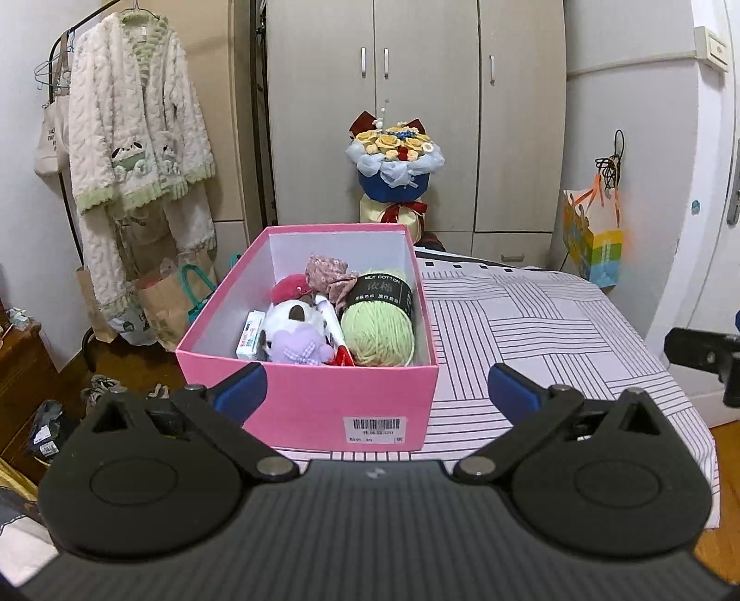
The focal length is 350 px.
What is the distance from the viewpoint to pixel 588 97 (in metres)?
0.901

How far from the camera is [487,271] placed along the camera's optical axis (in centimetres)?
63.6

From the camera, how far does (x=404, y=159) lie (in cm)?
86.1

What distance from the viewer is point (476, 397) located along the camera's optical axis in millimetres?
354

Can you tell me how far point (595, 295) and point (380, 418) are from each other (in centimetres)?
50.8

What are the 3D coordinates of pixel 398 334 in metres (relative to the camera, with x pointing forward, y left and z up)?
(0.350, -0.025, -0.049)

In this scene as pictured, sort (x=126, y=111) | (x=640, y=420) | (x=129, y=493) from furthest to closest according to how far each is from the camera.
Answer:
1. (x=126, y=111)
2. (x=640, y=420)
3. (x=129, y=493)

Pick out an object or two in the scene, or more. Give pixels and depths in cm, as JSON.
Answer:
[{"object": "pink box", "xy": [305, 407], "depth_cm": 25.6}, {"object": "flower bouquet", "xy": [393, 172], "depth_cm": 85.2}, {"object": "striped bed cover", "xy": [531, 324], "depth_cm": 46.3}, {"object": "small white packet", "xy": [250, 339], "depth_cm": 36.7}, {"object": "red pompom", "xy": [289, 285], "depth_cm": 47.3}, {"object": "floral cloth", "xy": [331, 274], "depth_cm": 39.4}]

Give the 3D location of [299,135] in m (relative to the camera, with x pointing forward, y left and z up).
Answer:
(1.060, 0.246, 0.501)

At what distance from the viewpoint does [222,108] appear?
108.5 cm

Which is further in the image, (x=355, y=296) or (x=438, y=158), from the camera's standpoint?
(x=438, y=158)

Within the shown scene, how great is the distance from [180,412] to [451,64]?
1.208m

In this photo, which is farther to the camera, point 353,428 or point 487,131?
point 487,131

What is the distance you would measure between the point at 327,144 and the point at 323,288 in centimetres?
82.7

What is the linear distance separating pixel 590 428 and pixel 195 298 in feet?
4.095

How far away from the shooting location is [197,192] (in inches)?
46.31

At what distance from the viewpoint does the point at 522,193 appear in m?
1.173

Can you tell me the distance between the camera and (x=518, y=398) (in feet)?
0.355
